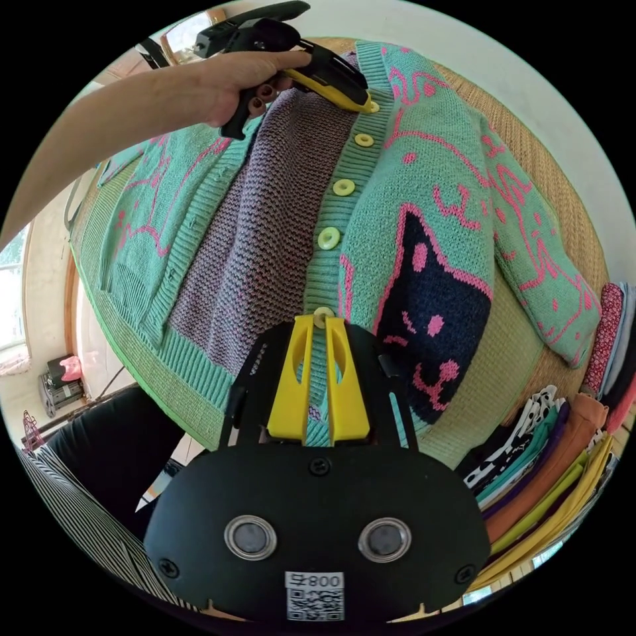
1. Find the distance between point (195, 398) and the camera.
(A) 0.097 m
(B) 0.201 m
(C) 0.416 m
(B)
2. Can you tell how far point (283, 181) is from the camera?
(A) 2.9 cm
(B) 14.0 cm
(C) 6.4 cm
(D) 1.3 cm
(B)
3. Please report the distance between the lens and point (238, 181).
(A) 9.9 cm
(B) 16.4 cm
(B)
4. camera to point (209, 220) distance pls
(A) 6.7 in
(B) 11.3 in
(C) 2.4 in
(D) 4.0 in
(A)
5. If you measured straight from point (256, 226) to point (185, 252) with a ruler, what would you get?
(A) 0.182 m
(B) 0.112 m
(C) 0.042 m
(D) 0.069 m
(B)
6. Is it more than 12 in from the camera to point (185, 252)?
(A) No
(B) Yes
(A)
